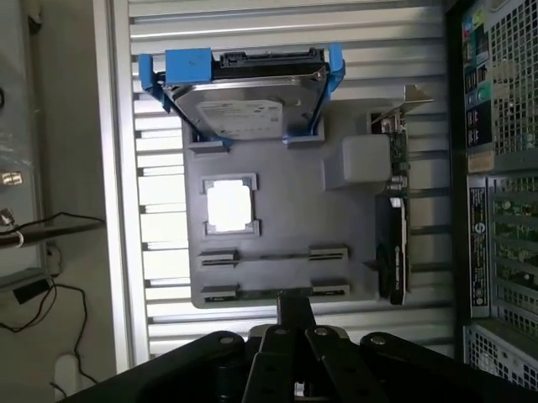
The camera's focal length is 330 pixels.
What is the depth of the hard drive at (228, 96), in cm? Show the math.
Real size ≈ 10.9 cm
Edge pixels: (159, 99), (330, 94)
Size in pixels = √((330 - 159)² + (99 - 94)²) = 171 px
Depth = focal length · real size / size in pixels = 330 · 10.9 / 171 = 21.0 cm
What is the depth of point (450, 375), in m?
0.083
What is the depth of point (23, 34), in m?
1.110
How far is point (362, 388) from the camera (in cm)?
7.5
